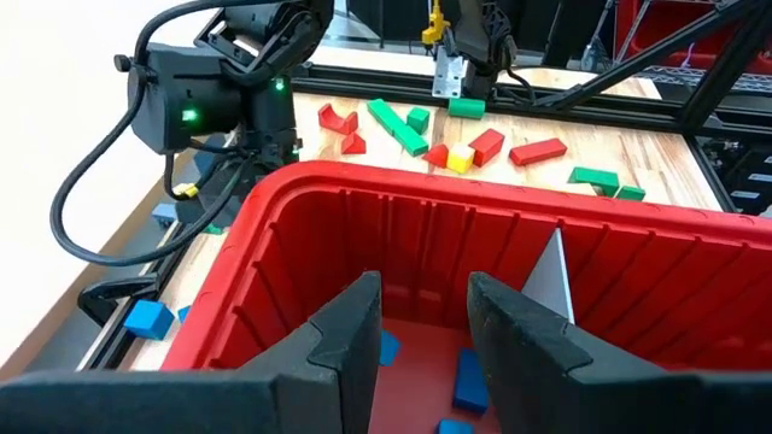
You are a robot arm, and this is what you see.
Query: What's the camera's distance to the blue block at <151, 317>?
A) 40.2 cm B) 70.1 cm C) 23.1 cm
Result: A
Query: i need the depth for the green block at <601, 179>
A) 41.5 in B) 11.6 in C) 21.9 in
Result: C
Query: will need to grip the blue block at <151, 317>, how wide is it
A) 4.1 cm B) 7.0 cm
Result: A
